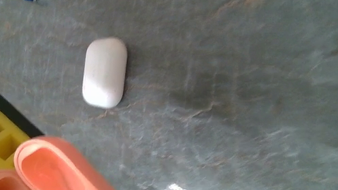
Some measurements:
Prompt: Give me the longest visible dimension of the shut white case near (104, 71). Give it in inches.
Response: 2.3 inches

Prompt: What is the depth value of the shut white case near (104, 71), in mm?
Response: 220 millimetres

